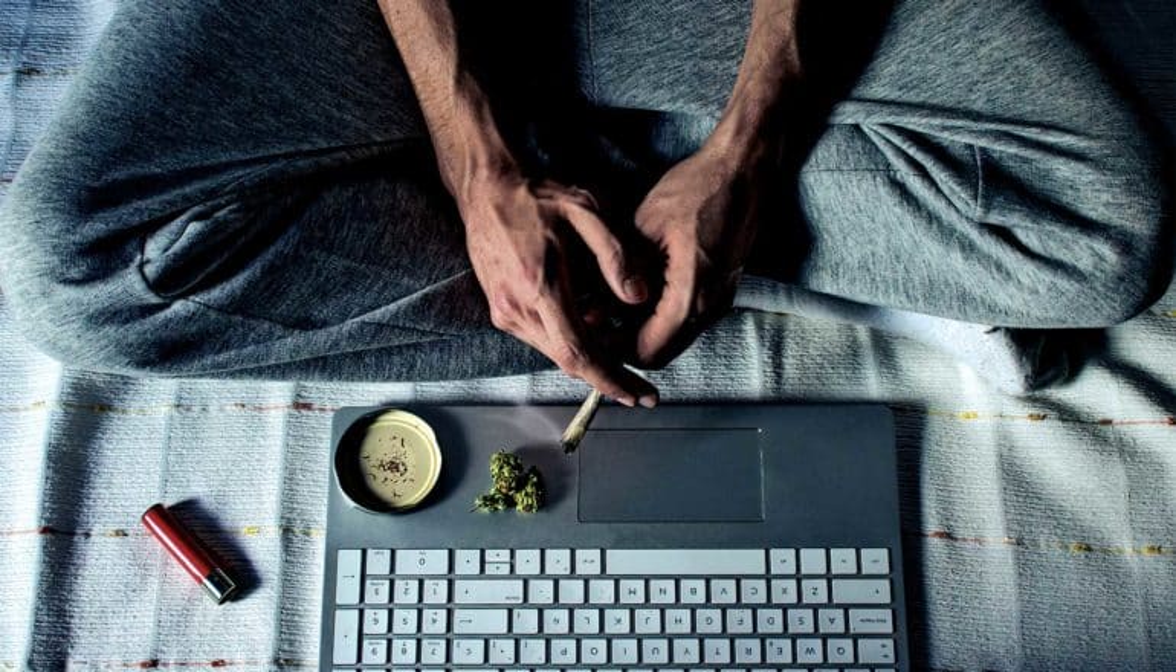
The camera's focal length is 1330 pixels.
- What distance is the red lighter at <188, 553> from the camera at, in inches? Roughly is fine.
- 33in.
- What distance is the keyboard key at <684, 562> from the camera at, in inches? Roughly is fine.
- 32in.
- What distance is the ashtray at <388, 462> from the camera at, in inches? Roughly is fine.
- 33in.
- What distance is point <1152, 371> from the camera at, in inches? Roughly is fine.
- 35in.
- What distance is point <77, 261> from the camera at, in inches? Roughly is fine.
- 28in.
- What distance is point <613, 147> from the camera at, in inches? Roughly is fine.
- 32in.
